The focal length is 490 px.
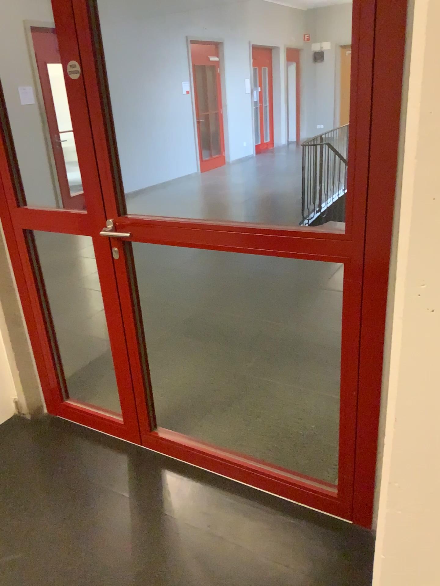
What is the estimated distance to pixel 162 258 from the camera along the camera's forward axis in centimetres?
481

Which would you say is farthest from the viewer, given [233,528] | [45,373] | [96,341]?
[96,341]

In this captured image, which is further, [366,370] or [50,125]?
[50,125]

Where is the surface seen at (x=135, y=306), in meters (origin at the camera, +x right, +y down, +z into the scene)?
(-0.35, 0.08, 2.02)

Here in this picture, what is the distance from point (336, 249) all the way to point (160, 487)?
1.24 metres

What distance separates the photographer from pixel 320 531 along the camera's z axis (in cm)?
175

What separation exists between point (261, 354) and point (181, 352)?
0.51 m

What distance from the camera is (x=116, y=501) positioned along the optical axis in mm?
1956

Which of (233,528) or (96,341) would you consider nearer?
(233,528)

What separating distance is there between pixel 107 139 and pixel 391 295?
53.1 inches

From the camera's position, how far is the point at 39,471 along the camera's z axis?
2150 mm

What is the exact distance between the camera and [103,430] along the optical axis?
234cm

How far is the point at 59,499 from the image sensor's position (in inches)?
78.2

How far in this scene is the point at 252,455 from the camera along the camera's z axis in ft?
7.07

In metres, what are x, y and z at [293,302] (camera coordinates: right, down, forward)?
(0.56, 0.12, 3.68)

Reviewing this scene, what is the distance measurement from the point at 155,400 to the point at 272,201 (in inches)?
87.0

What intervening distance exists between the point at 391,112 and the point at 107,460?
5.94 ft

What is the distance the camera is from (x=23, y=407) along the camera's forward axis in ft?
8.34

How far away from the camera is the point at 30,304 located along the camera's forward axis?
2277 mm

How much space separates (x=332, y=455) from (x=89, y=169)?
156 cm

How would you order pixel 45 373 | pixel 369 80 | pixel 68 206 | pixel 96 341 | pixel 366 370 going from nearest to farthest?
1. pixel 369 80
2. pixel 366 370
3. pixel 45 373
4. pixel 68 206
5. pixel 96 341

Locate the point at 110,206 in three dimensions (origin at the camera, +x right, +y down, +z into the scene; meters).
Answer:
(-0.42, -0.31, 1.86)

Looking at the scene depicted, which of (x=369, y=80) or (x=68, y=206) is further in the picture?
(x=68, y=206)
